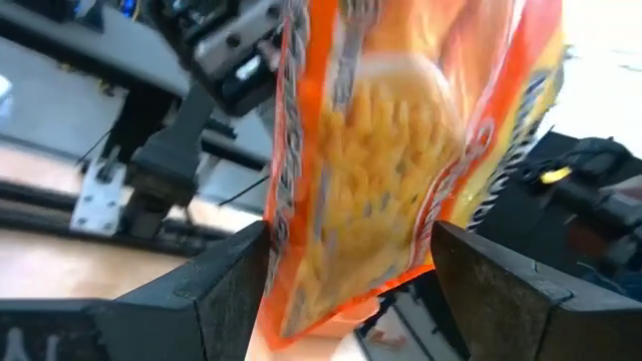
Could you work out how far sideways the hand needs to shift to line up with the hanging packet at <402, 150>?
12 mm to the right

